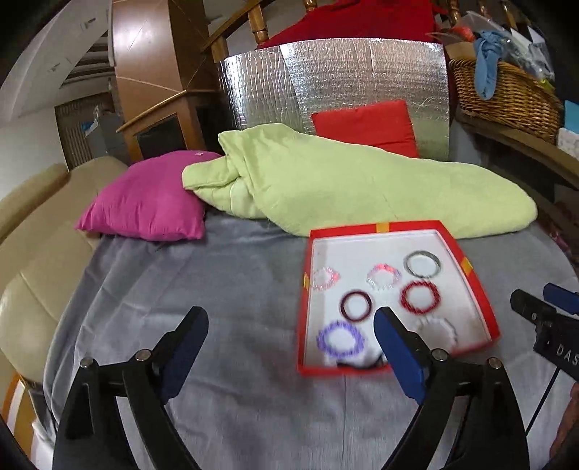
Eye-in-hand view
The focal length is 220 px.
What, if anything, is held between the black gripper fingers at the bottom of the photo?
The gripper is holding nothing, as its fingers are open.
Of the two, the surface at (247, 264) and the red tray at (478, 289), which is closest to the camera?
The red tray at (478, 289)
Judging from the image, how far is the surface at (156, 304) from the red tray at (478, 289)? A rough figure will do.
555 mm
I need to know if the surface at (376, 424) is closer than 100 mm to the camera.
No
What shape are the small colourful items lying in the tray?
They are round rings with open centres.
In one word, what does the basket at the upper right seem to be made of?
Wicker
